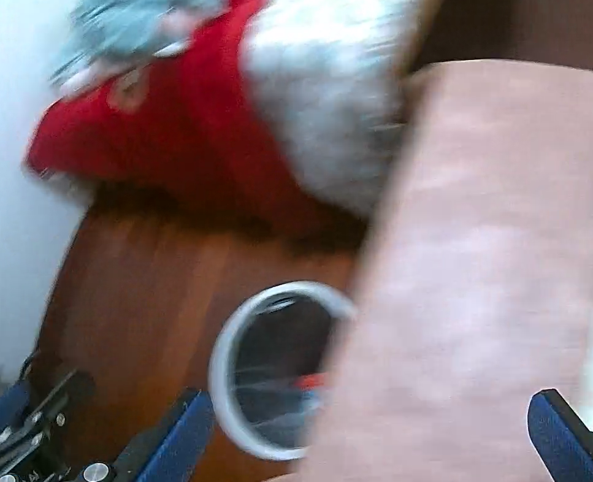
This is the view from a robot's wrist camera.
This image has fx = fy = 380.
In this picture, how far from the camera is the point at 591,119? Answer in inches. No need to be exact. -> 10 inches.
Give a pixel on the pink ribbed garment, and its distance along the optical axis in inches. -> I can't spot any pink ribbed garment.
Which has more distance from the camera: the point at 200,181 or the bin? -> The point at 200,181 is the more distant one.
